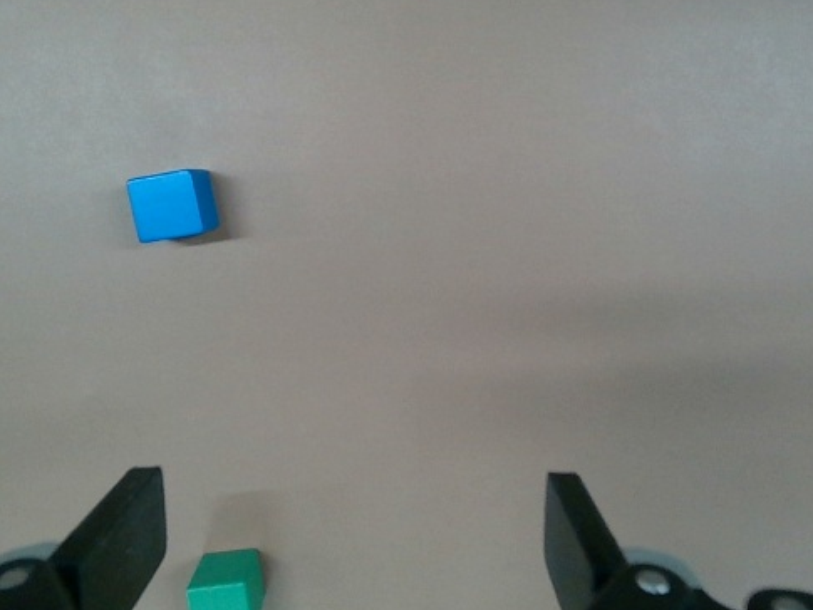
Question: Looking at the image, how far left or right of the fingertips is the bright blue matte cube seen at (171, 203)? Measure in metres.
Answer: Best guess: 0.160 metres left.

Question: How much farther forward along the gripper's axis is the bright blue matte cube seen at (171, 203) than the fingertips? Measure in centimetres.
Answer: Roughly 32.9 centimetres.

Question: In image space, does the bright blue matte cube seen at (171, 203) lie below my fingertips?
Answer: No.

